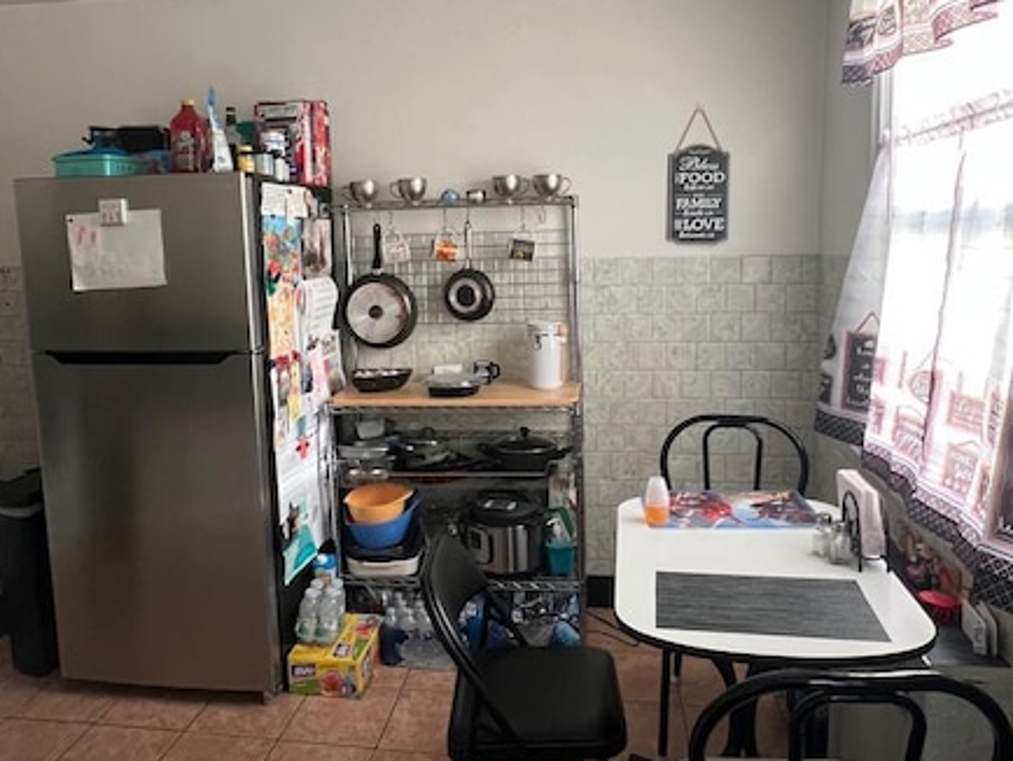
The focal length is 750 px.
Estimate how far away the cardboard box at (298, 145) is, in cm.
271.1
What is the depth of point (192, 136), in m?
2.332
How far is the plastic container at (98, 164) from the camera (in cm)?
234.6
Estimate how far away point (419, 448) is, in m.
2.857
